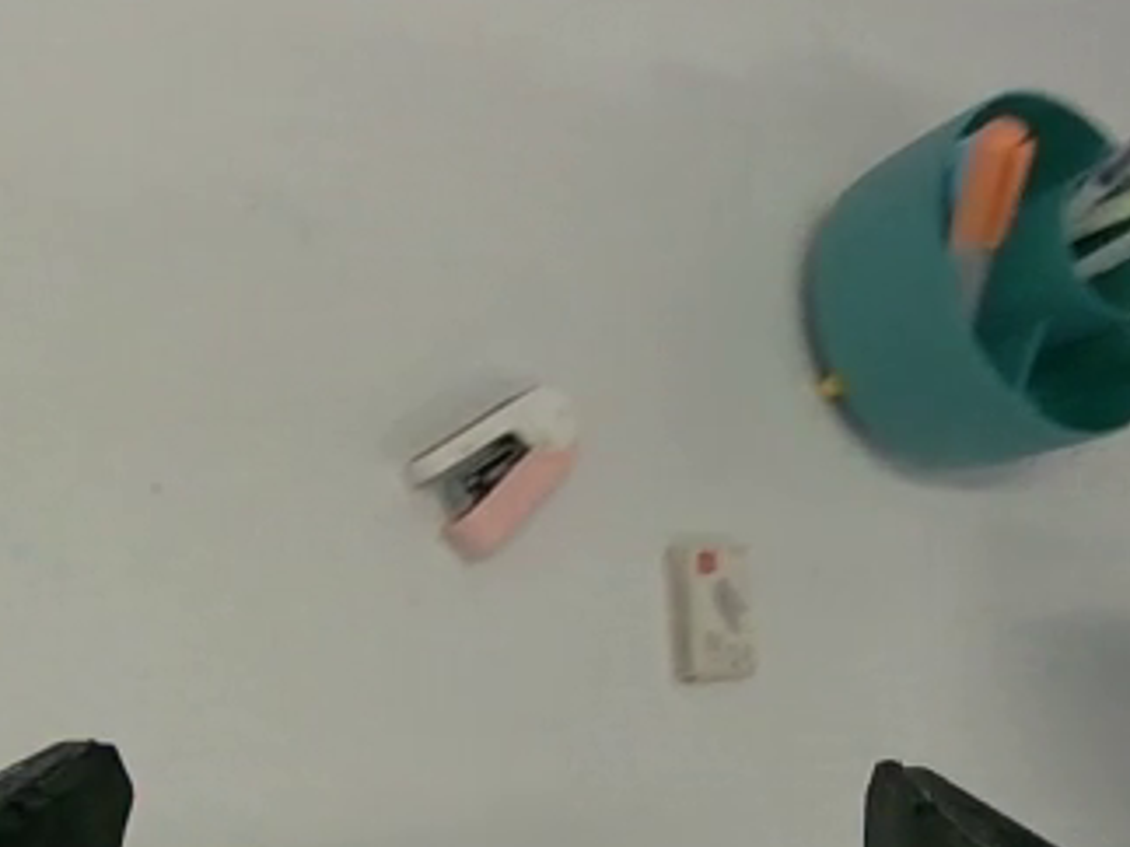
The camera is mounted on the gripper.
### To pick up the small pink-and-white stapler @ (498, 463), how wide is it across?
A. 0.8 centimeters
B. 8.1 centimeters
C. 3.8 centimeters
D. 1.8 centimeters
C.

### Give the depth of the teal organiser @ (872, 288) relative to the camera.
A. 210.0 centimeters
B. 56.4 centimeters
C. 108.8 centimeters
B.

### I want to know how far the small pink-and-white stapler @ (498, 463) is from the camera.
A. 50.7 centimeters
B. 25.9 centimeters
A.

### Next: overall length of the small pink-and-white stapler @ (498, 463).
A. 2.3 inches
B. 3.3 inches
A.

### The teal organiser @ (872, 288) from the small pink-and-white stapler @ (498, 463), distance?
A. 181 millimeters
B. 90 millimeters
A.

